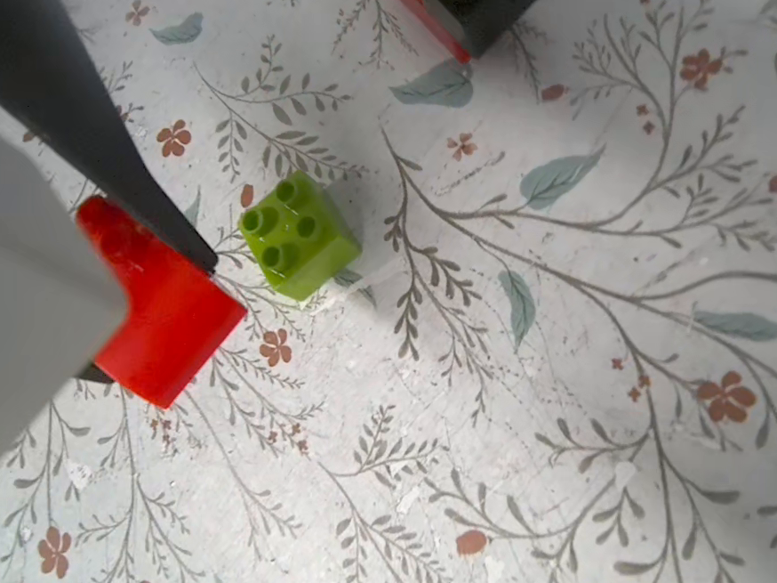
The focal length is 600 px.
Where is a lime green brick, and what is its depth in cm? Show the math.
Pixel: (296, 234)
Edges: (261, 267), (333, 207)
Size in the image = sqrt((333 - 261)^2 + (267 - 207)^2) = 94 px
True size ≈ 3.2 cm
Depth = focal length * true size / size in the image = 600 * 3.2 / 94 = 20.4 cm
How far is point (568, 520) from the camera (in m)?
0.197
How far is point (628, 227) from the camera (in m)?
0.208
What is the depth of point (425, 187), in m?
0.229
